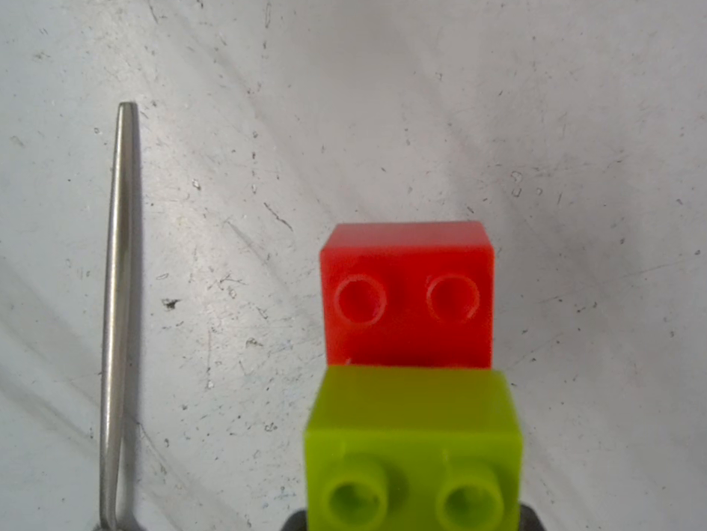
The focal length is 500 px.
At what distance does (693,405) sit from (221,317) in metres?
0.194

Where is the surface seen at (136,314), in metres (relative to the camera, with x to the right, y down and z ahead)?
(-0.082, 0.017, 0.207)

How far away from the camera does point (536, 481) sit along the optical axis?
21.1cm

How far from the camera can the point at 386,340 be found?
9.7 centimetres

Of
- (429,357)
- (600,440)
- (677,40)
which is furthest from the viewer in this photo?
(600,440)

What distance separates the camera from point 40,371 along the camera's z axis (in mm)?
217

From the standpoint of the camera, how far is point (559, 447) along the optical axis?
0.673 feet

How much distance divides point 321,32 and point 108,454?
0.174 metres

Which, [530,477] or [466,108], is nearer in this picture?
[466,108]

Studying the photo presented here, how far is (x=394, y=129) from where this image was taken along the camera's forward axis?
0.578 feet

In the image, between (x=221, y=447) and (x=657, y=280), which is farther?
(x=221, y=447)

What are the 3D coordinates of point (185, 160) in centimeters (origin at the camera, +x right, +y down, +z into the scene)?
(-5.9, -3.5, 18.7)

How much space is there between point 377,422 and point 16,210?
0.178 m

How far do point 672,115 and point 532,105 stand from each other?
50mm

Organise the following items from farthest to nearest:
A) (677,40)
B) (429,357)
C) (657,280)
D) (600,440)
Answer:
1. (600,440)
2. (657,280)
3. (677,40)
4. (429,357)

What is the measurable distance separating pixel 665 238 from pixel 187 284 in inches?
7.16

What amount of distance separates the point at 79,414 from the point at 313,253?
11.7 centimetres

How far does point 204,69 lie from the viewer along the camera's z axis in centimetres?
17.8

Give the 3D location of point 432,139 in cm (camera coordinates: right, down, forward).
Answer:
(2.9, -4.2, 17.6)

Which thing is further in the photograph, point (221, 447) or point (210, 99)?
point (221, 447)

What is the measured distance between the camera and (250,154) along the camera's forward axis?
184 millimetres

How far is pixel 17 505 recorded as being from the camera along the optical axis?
0.777 feet

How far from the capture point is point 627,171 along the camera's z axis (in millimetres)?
171
